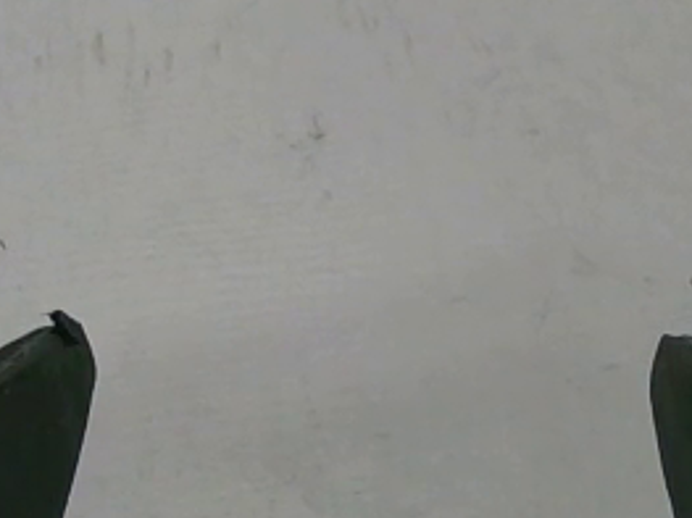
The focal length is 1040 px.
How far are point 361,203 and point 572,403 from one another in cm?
8.3

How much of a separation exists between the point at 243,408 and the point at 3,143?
109 mm

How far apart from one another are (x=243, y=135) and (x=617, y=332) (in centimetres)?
12.4

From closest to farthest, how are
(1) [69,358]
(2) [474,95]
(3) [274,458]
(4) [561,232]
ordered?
(1) [69,358] → (3) [274,458] → (4) [561,232] → (2) [474,95]

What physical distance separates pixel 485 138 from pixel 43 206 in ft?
0.432

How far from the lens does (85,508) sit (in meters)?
0.257

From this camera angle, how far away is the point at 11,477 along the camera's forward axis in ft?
0.410

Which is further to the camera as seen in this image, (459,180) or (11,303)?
(459,180)

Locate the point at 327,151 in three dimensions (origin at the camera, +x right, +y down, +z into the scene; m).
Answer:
(-0.005, -0.032, 0.311)

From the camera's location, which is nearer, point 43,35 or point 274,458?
point 274,458

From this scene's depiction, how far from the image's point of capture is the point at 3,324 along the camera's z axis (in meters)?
0.279

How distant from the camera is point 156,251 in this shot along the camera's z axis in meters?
0.292

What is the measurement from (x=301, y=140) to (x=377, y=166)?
2.4 centimetres

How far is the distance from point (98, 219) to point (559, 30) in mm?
160

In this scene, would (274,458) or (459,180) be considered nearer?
(274,458)

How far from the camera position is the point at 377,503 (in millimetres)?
261

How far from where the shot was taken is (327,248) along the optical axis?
0.295m

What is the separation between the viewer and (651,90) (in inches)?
12.95

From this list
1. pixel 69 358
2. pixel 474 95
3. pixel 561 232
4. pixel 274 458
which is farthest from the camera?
pixel 474 95

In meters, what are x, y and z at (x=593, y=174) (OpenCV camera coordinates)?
(0.076, -0.026, 0.312)

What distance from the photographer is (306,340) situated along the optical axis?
281mm

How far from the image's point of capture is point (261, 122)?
1.031ft

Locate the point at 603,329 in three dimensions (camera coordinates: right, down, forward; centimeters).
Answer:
(7.2, 2.0, 28.7)
